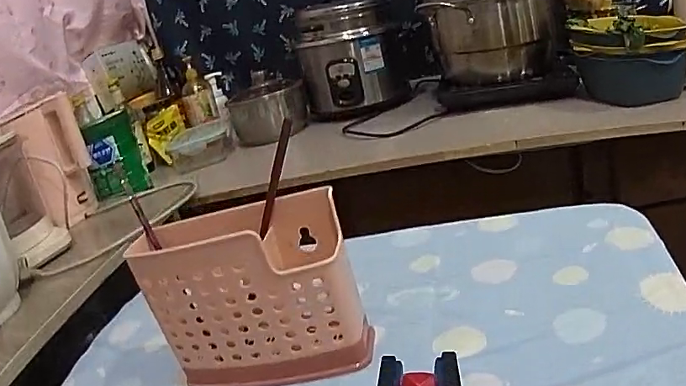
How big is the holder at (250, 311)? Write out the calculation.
Actual size ≈ 16.0 cm
Opposite edges: (228, 209), (273, 384)
Size in the image = √((273 - 228)² + (384 - 209)²) = 181 px
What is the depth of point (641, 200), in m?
0.94
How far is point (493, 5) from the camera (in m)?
0.89
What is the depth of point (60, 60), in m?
0.98
